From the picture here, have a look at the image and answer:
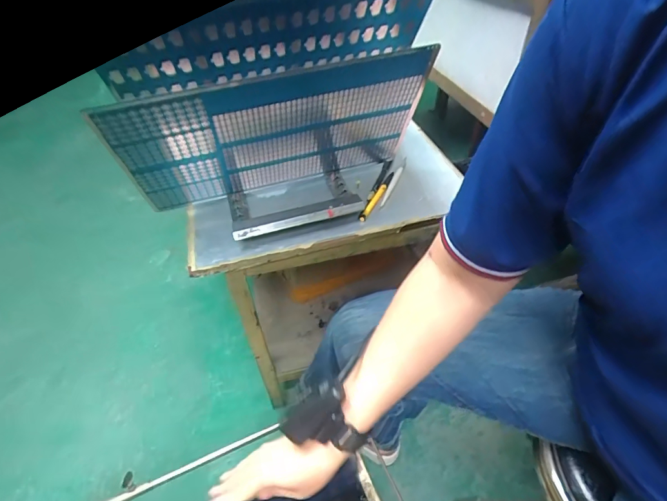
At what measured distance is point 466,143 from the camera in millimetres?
1592

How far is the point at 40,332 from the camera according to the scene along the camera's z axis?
136.4 centimetres

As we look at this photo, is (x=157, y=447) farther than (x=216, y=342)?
No

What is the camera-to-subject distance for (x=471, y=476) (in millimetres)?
808

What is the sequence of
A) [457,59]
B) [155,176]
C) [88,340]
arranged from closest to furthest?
1. [155,176]
2. [457,59]
3. [88,340]

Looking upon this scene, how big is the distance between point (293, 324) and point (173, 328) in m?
0.438

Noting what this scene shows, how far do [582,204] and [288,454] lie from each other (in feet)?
1.180

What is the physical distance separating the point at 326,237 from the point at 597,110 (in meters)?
0.409

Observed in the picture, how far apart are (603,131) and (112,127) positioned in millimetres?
451

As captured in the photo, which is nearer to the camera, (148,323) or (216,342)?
(216,342)

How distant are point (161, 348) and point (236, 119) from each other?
0.852m

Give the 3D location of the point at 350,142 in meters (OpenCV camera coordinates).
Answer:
(0.026, -0.167, 0.616)

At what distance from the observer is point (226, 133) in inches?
19.96

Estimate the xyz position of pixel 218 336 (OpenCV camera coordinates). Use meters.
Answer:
(-0.310, 0.232, 1.072)

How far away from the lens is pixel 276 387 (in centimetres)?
84.8

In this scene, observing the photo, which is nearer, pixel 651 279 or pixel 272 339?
pixel 651 279

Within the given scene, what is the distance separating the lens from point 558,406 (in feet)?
1.491

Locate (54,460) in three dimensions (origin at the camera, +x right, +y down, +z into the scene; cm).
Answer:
(-61.0, 45.9, 87.1)

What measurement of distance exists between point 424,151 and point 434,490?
26.39 inches

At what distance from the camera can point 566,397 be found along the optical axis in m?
0.452

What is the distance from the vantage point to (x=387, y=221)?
62.3 centimetres

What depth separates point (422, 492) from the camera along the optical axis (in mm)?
793

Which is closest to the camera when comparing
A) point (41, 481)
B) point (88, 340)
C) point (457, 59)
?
point (457, 59)
